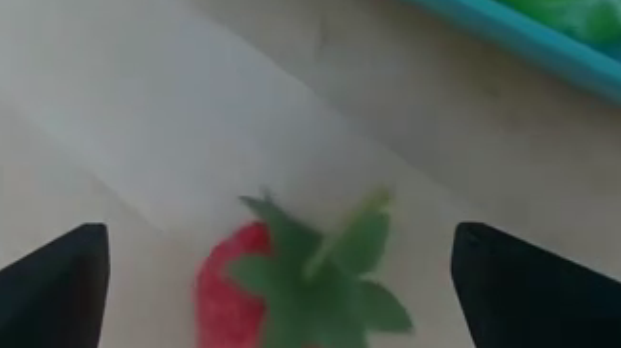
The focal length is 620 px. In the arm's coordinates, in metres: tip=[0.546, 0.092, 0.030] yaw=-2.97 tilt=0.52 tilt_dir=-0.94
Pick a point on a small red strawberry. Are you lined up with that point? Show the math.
Small red strawberry: pixel (290, 305)
Spot straight below the gripper: (286, 256)
Offset right in the picture ≈ 0.002 m
Offset up in the picture ≈ -0.007 m
Picture right, in the arm's axes = (cos(yaw), sin(yaw)) = (cos(-2.97), sin(-2.97)) = (-0.985, -0.171)
Picture up, in the arm's axes = (-sin(yaw), cos(yaw)) = (0.171, -0.985)
Move = offset right · picture right + offset up · picture up = 0.002 · (-0.985, -0.171) + (-0.007) · (0.171, -0.985) = (-0.003, 0.007) m
Goal = tip + move = (0.546, 0.092) + (-0.003, 0.007) = (0.543, 0.099) m
Length of the move = √((-0.003)² + 0.007²) = 0.008 m
Lined up (within 0.02 m)? 0.008 < 0.02, so yes
